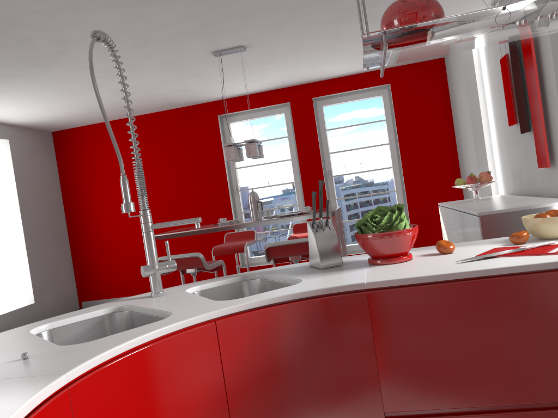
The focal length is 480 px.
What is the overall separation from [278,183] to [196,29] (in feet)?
9.81

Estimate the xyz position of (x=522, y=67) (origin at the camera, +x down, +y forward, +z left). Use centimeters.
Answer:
(-115, 393, -198)

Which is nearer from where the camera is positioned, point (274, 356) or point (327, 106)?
point (274, 356)

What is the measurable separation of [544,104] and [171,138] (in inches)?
182

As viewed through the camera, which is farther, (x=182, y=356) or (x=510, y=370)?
(x=510, y=370)

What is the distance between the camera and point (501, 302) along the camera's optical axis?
137cm

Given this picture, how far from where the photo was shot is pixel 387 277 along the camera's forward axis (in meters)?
1.46

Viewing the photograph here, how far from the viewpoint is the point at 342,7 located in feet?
12.6

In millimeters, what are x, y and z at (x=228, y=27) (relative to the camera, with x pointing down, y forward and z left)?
(-1477, 3927, 410)

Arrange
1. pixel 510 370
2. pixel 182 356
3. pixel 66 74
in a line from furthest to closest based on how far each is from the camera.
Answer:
pixel 66 74 > pixel 510 370 > pixel 182 356

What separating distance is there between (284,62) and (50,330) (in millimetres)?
4228

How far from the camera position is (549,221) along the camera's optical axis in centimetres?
166

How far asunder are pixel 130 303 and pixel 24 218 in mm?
5323

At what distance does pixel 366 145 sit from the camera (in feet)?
20.8

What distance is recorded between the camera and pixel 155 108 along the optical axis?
255 inches

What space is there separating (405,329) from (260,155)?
10.8 feet

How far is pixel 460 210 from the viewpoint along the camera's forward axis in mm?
3789

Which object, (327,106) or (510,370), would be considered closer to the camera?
(510,370)

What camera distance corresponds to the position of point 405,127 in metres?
6.11

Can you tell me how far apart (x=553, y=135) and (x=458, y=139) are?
7.78ft

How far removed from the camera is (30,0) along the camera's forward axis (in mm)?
2984

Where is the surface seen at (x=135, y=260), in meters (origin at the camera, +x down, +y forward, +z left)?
(0.74, 6.86, 2.04)

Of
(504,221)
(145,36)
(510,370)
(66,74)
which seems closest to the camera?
(510,370)
